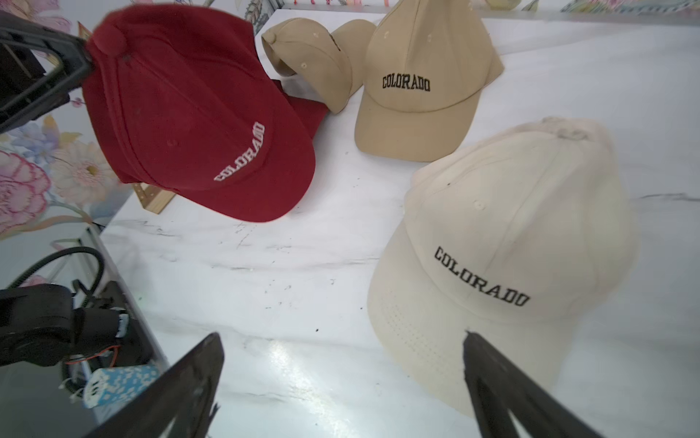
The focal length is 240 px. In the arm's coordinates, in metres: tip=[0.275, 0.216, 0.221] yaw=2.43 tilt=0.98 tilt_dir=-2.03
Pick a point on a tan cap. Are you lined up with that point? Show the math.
Tan cap: at (431, 62)
Going straight down, the gripper lands at: (401, 347)
Gap right in the picture ≈ 0.073 m
Gap up in the picture ≈ 0.313 m
Picture right, in the arm's axes = (cos(yaw), sin(yaw)) = (cos(2.43), sin(2.43)) = (-0.757, 0.653)
Picture up, in the arm's axes = (-sin(yaw), cos(yaw)) = (-0.653, -0.757)
Move = gap right × picture right + gap up × picture up = 0.073 × (-0.757, 0.653) + 0.313 × (-0.653, -0.757) = (-0.260, -0.189) m
New position = tip + move = (0.275, 0.216) + (-0.260, -0.189) = (0.015, 0.027) m
Distance to move = √((-0.260)² + (-0.189)²) = 0.321 m
Lined up (within 0.02 m)? 0.321 ≥ 0.02, so no
